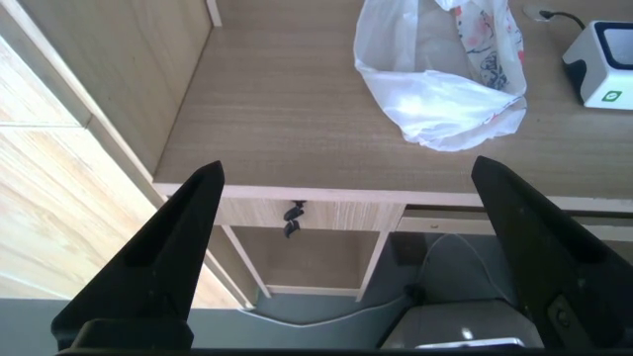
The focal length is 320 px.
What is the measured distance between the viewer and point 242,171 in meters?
0.396

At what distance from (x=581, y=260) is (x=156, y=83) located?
429 mm

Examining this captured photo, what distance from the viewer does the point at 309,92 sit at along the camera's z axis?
473 mm

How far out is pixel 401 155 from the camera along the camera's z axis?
0.412 m

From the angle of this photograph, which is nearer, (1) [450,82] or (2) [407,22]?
(1) [450,82]

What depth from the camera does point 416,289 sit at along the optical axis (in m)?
1.007

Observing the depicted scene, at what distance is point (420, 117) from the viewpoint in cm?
38.6

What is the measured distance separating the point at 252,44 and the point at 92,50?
291 millimetres

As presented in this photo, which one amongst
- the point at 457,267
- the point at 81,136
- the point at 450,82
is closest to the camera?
the point at 81,136

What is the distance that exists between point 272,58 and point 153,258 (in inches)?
19.06

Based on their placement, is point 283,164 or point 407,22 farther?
point 407,22

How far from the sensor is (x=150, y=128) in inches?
15.02

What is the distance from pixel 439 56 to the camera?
1.666 ft

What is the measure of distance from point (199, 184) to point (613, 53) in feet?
1.857

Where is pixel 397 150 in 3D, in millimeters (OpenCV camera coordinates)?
(99, -46, 416)

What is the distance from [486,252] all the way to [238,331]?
81.2 cm

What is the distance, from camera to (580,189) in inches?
15.27

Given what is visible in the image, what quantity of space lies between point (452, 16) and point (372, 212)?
0.353 meters

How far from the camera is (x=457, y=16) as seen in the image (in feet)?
1.718

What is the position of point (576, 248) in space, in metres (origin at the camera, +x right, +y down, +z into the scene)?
(0.065, 0.015, 0.083)

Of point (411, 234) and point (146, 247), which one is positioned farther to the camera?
point (411, 234)

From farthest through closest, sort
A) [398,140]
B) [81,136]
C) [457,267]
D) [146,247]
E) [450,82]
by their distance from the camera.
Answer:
[457,267] → [398,140] → [450,82] → [81,136] → [146,247]

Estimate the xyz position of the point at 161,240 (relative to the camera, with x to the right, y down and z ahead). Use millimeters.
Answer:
(-43, 15, 89)
